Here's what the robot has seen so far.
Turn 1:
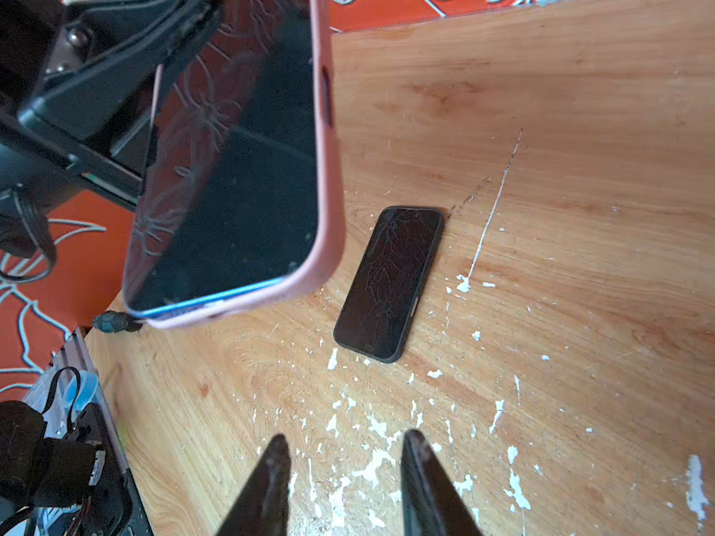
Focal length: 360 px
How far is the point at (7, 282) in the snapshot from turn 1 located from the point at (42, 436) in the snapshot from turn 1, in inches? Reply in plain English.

That's roughly 13.0 inches.

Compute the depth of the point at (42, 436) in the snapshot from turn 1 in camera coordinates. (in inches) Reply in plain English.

Estimated at 15.6 inches.

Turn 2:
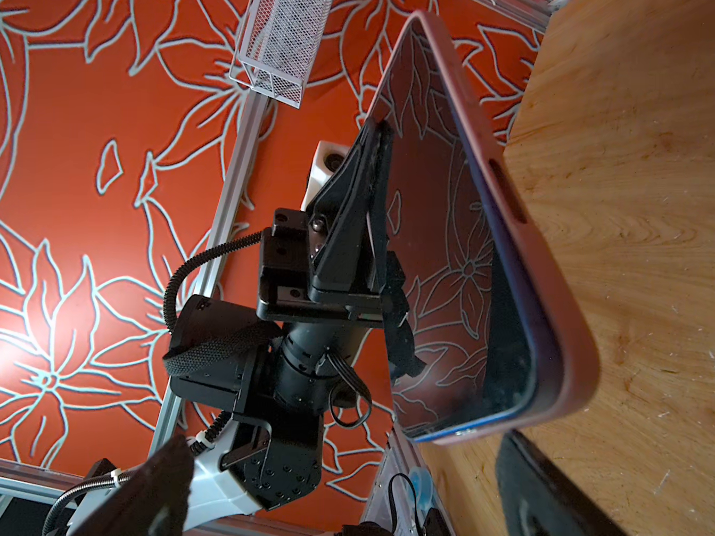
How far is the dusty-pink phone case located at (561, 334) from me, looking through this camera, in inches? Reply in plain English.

That's 3.2 inches.

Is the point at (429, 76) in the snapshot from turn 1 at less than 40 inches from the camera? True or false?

True.

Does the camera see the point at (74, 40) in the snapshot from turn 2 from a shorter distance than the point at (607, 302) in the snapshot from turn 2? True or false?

False.

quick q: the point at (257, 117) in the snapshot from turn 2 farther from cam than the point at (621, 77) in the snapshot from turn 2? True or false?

True.

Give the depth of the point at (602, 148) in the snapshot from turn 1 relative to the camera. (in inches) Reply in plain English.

12.5 inches.

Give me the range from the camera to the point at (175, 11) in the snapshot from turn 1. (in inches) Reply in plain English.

Maybe 5.9 inches.

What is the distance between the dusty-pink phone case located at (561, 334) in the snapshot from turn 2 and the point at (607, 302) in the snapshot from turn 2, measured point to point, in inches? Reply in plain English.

That's roughly 13.1 inches.

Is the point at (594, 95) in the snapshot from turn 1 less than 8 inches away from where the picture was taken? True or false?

False.

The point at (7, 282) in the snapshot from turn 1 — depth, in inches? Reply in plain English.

The depth is 22.8 inches.

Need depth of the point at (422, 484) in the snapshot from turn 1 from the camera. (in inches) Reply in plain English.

Depth: 3.1 inches.

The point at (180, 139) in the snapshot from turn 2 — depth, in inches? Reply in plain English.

I'd estimate 23.3 inches.

